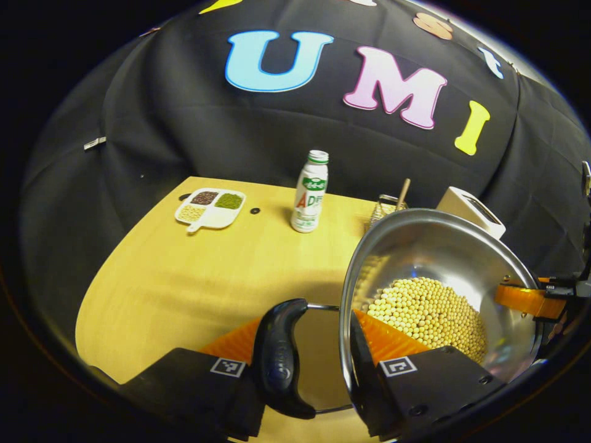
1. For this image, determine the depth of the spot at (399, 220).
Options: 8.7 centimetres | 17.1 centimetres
17.1 centimetres
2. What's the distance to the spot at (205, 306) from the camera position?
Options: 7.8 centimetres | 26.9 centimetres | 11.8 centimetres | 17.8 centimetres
26.9 centimetres
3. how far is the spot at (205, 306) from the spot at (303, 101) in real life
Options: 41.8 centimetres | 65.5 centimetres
65.5 centimetres
